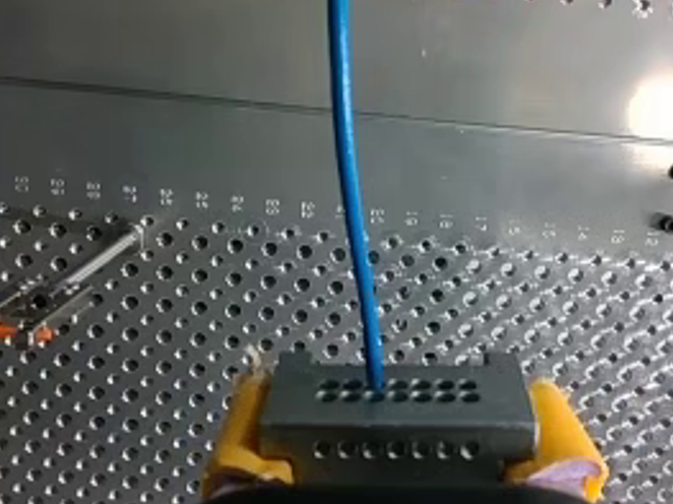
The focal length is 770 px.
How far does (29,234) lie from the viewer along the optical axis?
0.454 m

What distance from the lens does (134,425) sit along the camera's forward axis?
0.486 m

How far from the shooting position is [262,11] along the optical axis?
41.8 cm

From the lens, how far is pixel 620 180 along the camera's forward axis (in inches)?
16.89

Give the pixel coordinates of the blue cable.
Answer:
(349, 157)

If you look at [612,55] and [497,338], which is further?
[497,338]

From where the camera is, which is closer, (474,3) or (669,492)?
(474,3)

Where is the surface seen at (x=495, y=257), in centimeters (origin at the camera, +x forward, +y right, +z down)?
(44.4, 9.2, 0.3)

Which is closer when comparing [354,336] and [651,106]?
[651,106]

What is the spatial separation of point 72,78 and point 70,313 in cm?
16.2

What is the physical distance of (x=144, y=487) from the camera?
0.493 metres

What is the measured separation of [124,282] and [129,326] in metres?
0.027

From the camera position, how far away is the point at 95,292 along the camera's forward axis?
46.3cm

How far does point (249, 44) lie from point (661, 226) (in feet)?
0.823

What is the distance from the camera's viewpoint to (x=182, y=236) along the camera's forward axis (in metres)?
0.451

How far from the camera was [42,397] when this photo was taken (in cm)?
48.0

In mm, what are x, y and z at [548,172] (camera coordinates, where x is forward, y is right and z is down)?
(430, 120, -45)

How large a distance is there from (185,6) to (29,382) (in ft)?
0.791
